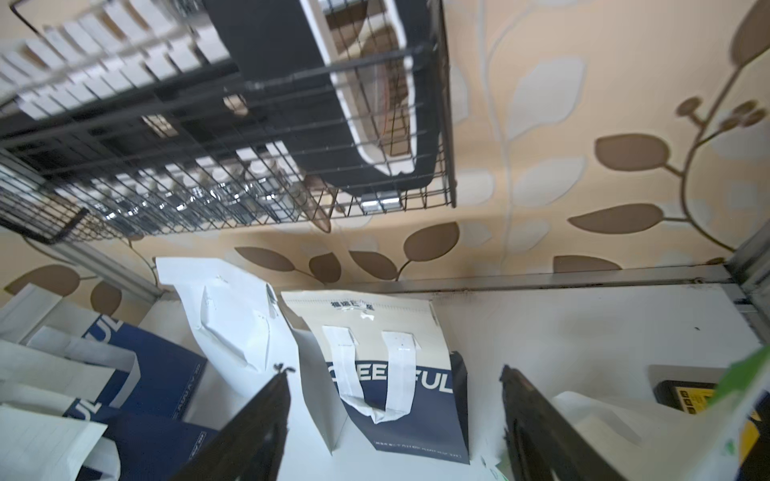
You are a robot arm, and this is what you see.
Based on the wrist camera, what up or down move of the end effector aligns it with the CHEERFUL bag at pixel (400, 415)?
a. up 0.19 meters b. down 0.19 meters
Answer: b
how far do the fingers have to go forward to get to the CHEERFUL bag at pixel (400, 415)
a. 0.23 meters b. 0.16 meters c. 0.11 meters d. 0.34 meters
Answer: c
